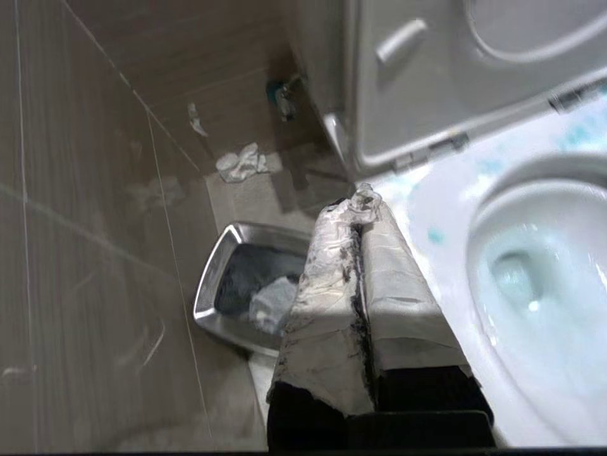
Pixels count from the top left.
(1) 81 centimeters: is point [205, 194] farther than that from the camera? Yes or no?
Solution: Yes.
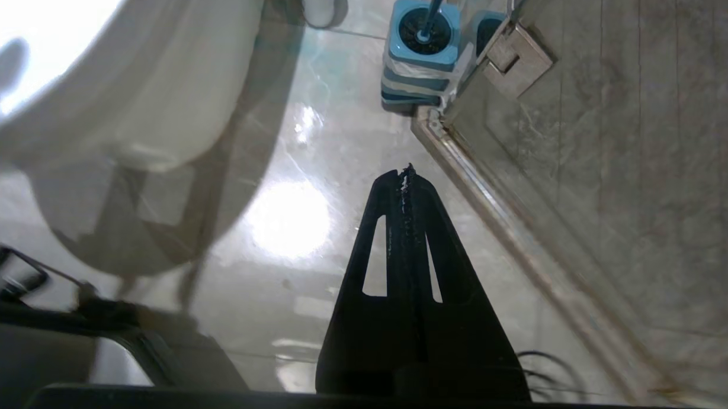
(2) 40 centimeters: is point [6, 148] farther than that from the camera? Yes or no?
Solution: No.
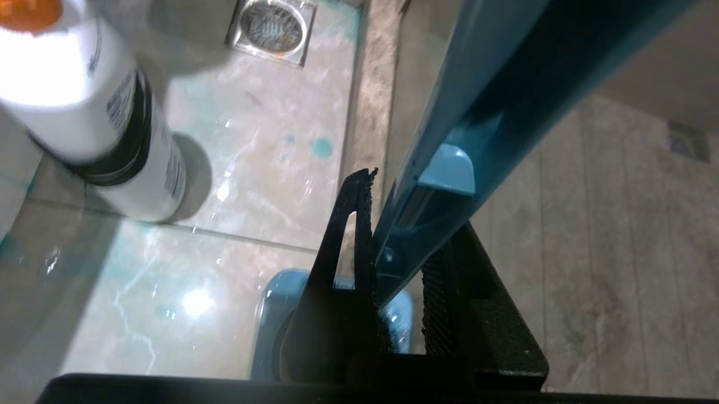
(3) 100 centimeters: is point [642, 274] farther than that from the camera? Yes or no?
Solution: No.
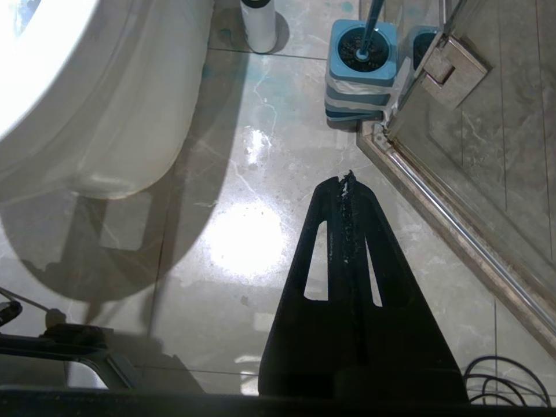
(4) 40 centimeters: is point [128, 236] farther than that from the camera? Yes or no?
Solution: Yes.
